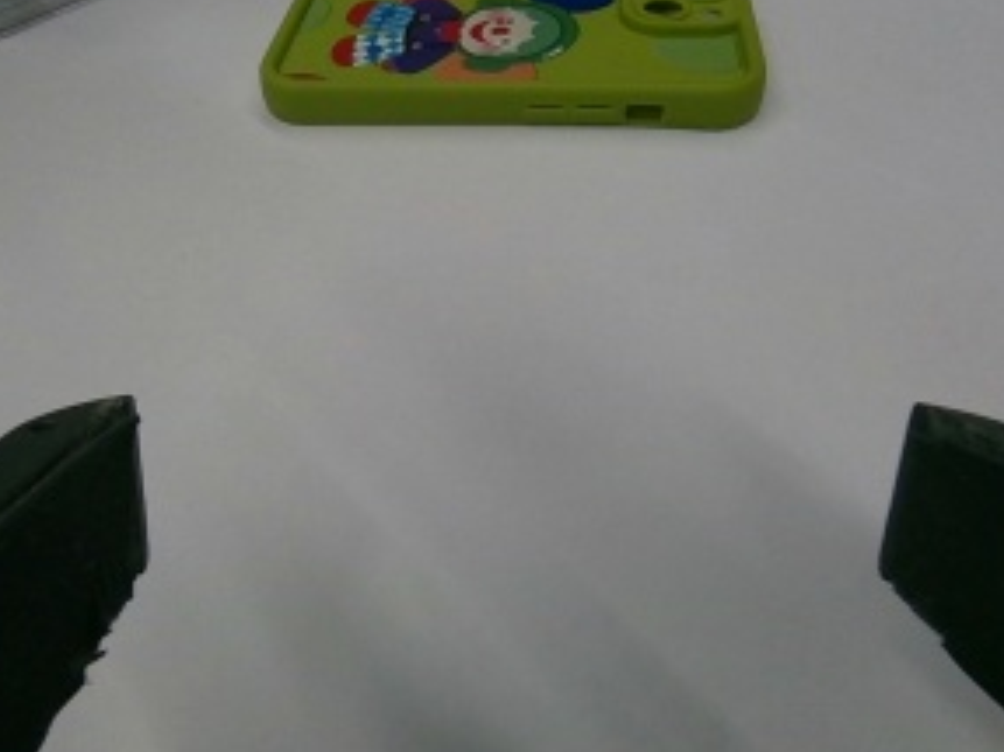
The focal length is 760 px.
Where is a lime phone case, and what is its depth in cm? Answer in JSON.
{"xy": [578, 43], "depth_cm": 23.4}
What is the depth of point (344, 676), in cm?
13.3
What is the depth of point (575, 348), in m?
0.174
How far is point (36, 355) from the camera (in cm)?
18.8
